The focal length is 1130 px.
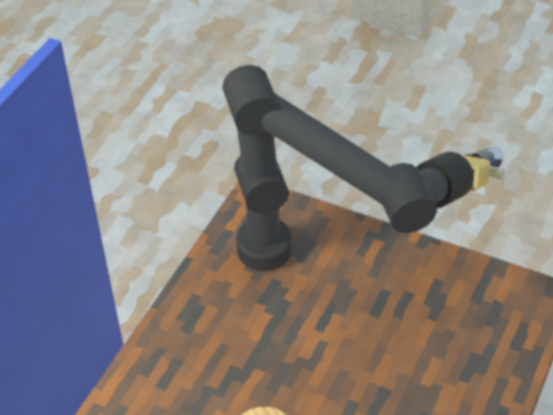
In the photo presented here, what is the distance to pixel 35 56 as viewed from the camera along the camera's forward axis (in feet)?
5.360

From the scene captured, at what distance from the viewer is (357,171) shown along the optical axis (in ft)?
4.369

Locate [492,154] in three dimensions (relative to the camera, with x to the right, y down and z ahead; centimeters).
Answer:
(29.4, -7.2, 153.0)

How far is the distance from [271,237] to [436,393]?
0.302 m

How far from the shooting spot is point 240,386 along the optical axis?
55.39 inches

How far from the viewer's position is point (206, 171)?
117.76 inches

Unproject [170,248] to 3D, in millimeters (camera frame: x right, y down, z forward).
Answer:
(-264, 101, 2811)

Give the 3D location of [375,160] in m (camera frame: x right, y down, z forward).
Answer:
(0.117, -0.056, 1.339)

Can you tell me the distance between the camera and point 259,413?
1231 mm

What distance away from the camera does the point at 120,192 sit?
9.664 ft

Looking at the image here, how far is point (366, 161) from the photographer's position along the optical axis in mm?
1333

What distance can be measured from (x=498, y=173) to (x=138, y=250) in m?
1.490

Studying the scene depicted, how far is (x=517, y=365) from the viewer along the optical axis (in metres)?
1.418

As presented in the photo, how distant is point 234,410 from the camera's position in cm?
138.3
